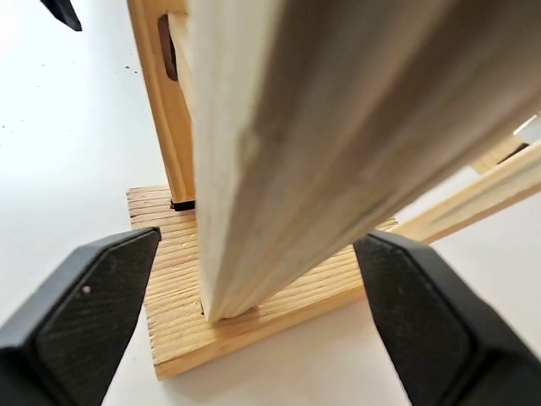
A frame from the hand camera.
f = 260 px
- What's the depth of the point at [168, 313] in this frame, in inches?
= 5.9
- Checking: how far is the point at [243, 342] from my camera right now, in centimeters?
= 16.0
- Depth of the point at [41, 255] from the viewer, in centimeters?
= 17.5
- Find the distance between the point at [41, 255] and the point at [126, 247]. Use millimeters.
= 146
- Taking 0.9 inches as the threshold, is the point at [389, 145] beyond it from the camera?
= Yes.
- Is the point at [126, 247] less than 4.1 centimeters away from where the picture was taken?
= No.
